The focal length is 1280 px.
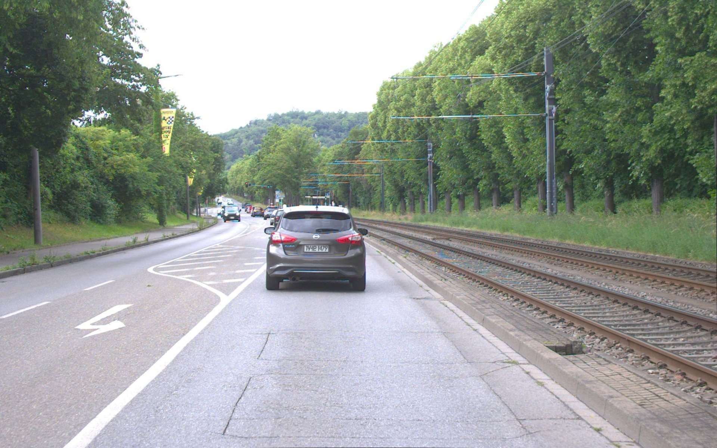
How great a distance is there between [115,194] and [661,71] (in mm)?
35088

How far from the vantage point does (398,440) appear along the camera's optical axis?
8328 millimetres

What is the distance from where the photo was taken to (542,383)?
11.1 metres

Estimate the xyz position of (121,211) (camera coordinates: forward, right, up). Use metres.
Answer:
(72.08, -13.23, 0.44)

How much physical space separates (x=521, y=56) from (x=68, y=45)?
33.3 m

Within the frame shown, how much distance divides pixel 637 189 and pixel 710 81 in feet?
74.4

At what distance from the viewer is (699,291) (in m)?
23.5

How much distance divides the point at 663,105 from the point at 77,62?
23.1 m

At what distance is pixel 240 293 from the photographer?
2175 centimetres

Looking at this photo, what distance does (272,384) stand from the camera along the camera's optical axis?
10.8m

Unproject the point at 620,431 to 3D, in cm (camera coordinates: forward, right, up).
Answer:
(870, 180, -143)

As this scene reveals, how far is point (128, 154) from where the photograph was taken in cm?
7826

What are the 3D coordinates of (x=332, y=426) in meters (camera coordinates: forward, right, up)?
(8.75, -0.16, -1.41)

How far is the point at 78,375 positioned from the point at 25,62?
107 feet

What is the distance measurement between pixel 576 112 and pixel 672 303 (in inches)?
1818

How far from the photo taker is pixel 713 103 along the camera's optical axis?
1566 inches

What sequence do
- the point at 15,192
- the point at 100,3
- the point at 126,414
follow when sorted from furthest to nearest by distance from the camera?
the point at 15,192 > the point at 100,3 > the point at 126,414

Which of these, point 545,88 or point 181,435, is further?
point 545,88

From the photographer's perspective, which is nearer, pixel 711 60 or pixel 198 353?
pixel 198 353

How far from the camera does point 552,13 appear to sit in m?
57.8

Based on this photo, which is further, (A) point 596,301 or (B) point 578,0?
(B) point 578,0

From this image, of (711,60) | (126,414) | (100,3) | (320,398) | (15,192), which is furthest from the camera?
(15,192)

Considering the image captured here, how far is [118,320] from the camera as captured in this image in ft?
55.2
